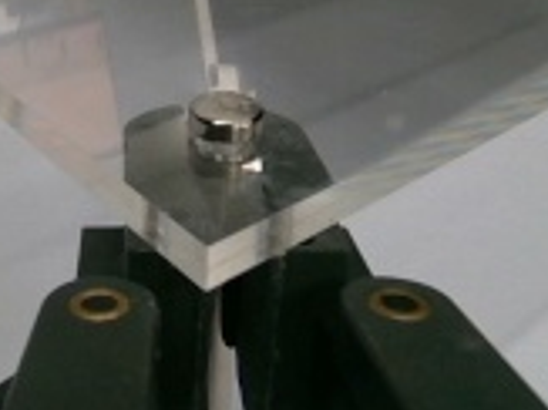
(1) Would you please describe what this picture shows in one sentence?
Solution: A corner of a thick transparent plate with a shiny silver cylinder on top sits above dark gripper parts that have brass-coloured rings, against a pale background.
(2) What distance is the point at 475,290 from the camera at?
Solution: 184 mm
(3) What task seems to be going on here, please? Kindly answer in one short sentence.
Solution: The gripper seems to be holding or positioning a clear plate by its corner.
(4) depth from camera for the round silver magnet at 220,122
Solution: 85 mm
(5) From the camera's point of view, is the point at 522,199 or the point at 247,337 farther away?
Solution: the point at 522,199
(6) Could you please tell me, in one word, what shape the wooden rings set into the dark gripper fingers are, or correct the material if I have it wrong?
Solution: Metal
